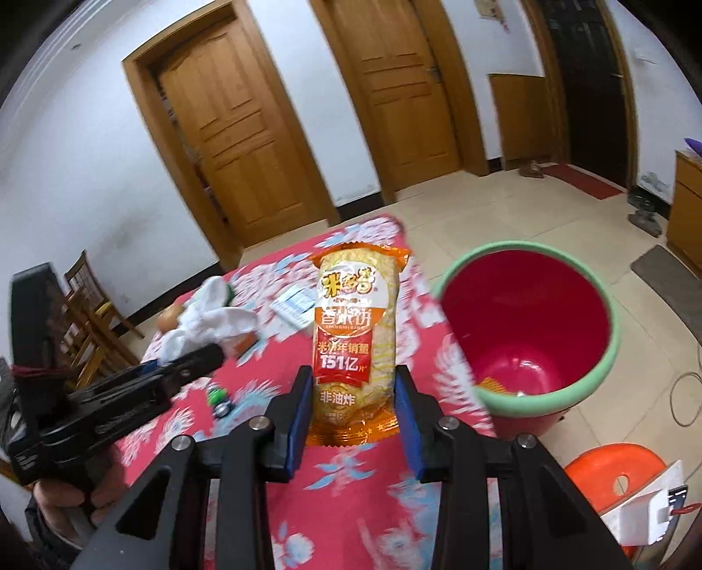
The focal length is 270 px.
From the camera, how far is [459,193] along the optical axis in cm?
176.2

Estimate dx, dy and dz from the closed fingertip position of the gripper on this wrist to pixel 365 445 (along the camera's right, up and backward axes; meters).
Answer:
(0.010, -0.079, -0.070)

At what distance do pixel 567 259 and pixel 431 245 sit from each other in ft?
3.707

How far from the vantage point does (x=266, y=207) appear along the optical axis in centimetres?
201.8

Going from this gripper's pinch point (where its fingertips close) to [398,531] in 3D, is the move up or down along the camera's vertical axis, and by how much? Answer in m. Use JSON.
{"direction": "down", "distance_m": 0.123}

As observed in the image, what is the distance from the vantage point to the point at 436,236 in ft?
4.649

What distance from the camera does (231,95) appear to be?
1.380 m

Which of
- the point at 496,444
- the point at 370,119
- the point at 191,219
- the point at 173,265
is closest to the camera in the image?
the point at 496,444

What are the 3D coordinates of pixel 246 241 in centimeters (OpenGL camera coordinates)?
(-92.6, 55.1, -219.4)

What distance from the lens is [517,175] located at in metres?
1.745

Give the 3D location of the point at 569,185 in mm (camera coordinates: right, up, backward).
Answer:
(1678, 920, -1418)

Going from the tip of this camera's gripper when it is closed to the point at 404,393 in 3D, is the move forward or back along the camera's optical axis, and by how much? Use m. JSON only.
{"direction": "back", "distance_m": 0.032}

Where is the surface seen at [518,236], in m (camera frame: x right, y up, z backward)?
(0.872, 0.357, -1.187)

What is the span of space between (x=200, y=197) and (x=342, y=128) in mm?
1149

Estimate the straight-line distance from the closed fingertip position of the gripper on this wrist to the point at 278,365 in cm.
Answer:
19.4

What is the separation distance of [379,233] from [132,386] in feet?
1.412

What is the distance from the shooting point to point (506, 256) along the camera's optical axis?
33.8 centimetres

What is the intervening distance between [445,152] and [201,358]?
2467 millimetres

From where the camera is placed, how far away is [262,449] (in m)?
0.069

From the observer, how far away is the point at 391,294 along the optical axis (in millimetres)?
121

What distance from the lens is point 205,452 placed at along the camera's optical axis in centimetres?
6.4

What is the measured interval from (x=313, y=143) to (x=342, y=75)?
21.24 inches

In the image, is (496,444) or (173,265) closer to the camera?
(496,444)

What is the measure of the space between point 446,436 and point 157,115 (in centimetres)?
221.6

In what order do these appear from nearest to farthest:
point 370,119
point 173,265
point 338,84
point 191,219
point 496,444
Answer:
point 496,444
point 338,84
point 370,119
point 191,219
point 173,265

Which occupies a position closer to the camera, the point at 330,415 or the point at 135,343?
the point at 330,415

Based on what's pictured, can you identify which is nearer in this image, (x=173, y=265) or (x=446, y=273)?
(x=446, y=273)
